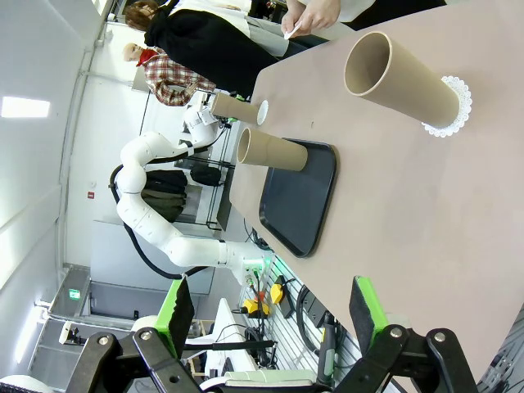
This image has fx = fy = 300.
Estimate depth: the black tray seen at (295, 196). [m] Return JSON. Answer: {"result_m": 0.74}
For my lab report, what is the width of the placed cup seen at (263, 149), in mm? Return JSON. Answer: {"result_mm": 72}
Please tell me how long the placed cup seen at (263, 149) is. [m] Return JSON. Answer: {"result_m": 0.17}
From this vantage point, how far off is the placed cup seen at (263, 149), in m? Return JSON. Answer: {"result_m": 0.66}
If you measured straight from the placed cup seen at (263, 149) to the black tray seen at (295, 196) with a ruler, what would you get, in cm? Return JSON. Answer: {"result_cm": 16}
